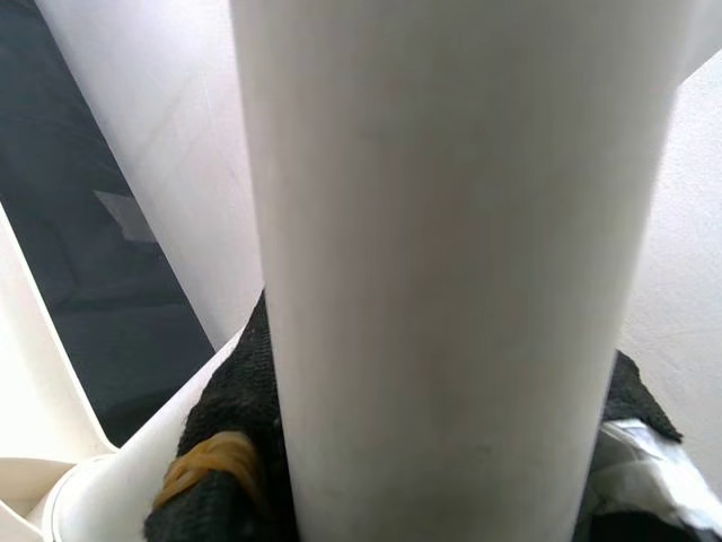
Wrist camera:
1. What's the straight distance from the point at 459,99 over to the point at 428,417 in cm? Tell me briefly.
About 3.5 centimetres apart.
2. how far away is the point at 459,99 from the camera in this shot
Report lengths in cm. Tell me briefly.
4.2 centimetres or so.
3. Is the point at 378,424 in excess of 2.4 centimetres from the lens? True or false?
True
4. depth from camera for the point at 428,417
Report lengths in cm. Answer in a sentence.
It's roughly 5.4 centimetres from the lens.
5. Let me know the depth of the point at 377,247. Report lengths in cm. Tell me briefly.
About 4.8 centimetres from the camera.
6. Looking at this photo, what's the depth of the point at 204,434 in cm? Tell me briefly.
Somewhere near 6.1 centimetres.
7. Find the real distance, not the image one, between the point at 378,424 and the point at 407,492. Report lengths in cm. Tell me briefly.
Looks like 1.0 centimetres.
